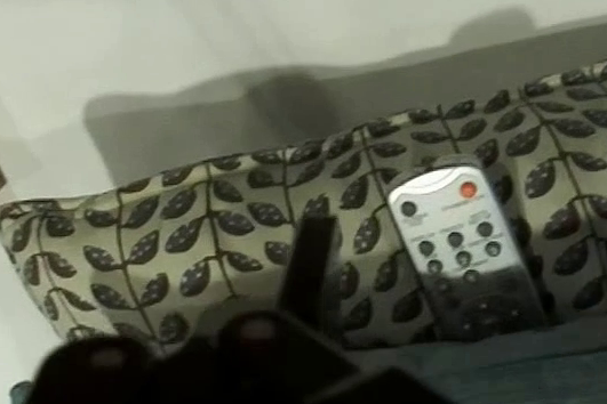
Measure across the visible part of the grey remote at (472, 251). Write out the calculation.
Real size ~ 4.7 cm
Edges: (418, 273), (514, 236)
Apparent size = sqrt((514 - 418)**2 + (273 - 236)**2) = 103 px
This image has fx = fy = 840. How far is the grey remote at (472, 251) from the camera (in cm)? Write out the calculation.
Distance from the camera = focal length * real size / apparent size = 840 * 4.7 / 103 = 38.3 cm
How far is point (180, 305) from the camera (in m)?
0.403
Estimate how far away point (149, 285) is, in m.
0.402
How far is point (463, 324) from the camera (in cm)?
39.0
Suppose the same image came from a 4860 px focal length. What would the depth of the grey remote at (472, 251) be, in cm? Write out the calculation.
Distance from the camera = focal length * real size / apparent size = 4860 * 4.7 / 103 = 221.8 cm
